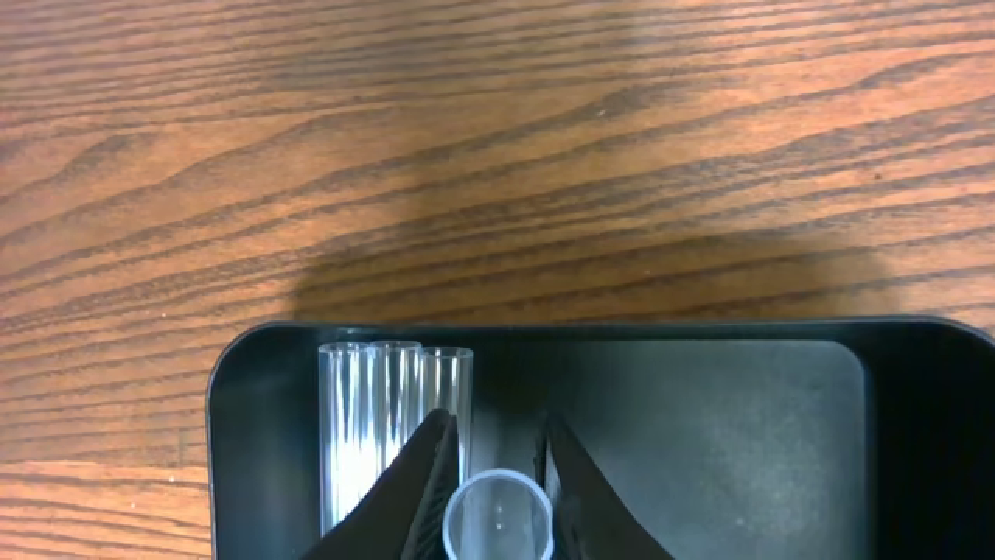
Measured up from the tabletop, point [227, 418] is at 41 mm.
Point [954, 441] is 32 mm above the tabletop.
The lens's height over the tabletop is 159 mm.
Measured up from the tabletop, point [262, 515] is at 32 mm.
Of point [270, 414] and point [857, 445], point [270, 414] is higher.
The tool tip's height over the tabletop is 63 mm.
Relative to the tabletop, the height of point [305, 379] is 16 mm.
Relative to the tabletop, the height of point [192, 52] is 0 mm.
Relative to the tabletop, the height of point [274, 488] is 27 mm.
